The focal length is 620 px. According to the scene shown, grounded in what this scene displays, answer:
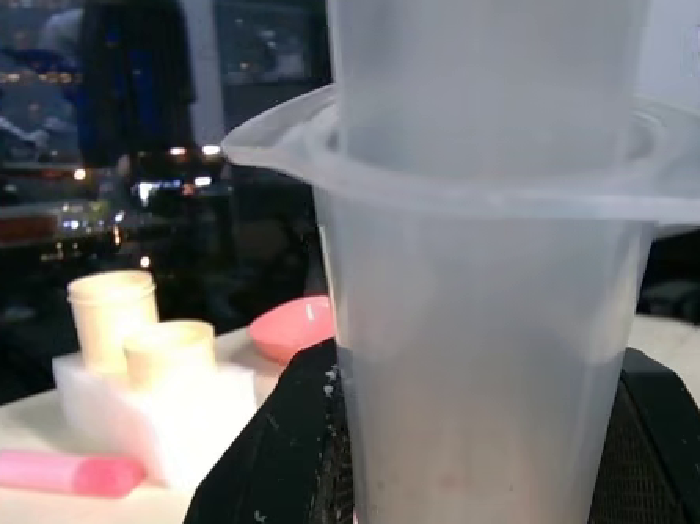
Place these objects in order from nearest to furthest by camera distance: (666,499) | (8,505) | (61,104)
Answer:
(666,499) → (8,505) → (61,104)

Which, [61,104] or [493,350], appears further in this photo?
[61,104]

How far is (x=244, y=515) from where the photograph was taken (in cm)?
6.1

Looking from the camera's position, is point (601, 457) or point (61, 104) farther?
point (61, 104)

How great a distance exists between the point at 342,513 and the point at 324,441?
0.01 metres

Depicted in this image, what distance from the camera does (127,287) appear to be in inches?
19.01

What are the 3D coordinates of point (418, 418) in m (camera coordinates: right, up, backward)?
(0.008, -0.018, -0.069)

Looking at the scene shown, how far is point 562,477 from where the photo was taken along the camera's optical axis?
7.1 centimetres

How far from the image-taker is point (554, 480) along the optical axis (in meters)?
0.07

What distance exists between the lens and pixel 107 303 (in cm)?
46.6

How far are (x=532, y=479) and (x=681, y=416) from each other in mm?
18

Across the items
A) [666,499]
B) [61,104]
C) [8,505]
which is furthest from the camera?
[61,104]

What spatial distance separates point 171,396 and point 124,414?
1.58 inches

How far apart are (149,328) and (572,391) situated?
1.432ft

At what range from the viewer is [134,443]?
1.410ft

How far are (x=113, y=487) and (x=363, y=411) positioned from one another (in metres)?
0.39

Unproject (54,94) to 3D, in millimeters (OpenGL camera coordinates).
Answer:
(-445, 251, -990)

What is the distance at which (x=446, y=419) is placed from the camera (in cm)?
6.8

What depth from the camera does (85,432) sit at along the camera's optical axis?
1.573 feet

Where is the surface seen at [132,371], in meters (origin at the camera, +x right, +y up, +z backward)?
(-0.149, -0.076, -0.435)

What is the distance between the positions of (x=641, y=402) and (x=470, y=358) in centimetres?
2.2

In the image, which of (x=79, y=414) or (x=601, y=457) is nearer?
(x=601, y=457)

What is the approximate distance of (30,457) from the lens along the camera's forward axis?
0.45m
